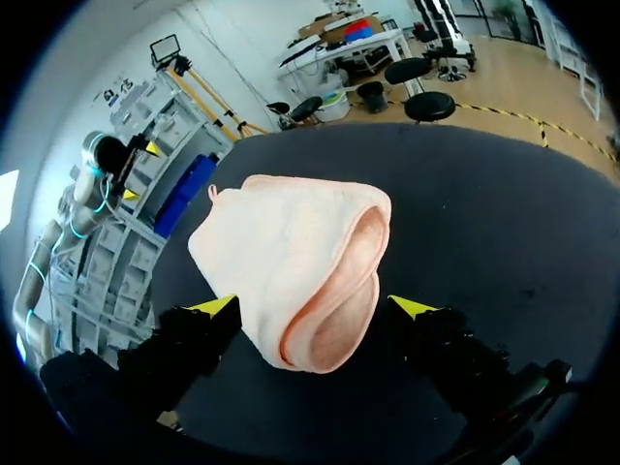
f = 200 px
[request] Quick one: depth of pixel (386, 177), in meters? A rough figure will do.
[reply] About 0.24 meters.
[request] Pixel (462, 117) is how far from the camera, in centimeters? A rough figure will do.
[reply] Around 108 centimeters.
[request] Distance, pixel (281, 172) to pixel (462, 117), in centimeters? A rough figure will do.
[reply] They're about 158 centimeters apart.
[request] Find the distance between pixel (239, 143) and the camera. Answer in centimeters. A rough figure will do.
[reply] Maybe 73 centimeters.
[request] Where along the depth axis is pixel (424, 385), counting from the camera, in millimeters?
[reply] 107 millimeters.
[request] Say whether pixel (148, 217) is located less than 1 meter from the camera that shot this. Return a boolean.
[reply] false
